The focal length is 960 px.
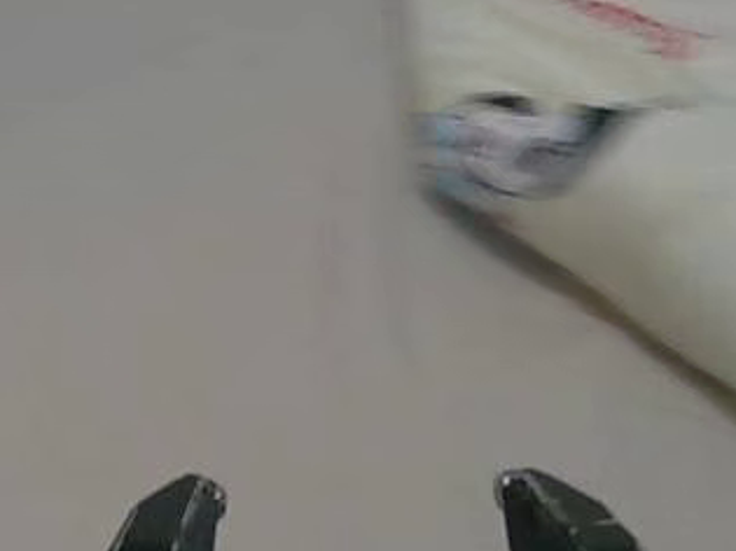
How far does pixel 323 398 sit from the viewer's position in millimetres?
487

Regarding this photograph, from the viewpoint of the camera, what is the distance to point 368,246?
56.1 centimetres

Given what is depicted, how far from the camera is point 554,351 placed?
0.520 m

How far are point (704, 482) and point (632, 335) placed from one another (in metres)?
0.093

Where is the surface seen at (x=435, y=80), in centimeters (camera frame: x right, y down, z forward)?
(4.1, -12.1, 61.4)

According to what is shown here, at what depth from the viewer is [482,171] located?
53.2cm

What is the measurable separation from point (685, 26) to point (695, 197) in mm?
213

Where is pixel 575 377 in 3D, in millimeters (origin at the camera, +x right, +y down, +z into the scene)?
(109, 54, 510)

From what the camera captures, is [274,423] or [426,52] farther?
[426,52]

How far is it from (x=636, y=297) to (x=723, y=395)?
0.227 ft

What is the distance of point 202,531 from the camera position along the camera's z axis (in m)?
0.096

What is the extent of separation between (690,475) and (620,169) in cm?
15.4

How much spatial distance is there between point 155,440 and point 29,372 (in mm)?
79

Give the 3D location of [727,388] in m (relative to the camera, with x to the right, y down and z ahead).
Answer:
(0.188, 0.060, 0.512)

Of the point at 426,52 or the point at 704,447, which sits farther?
the point at 426,52

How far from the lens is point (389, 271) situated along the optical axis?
54.9cm

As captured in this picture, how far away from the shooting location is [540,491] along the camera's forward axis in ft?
0.325

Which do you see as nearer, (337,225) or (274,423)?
(274,423)

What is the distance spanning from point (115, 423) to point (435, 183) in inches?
9.88

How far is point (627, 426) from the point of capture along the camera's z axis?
490 mm

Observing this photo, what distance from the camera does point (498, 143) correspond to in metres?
0.526
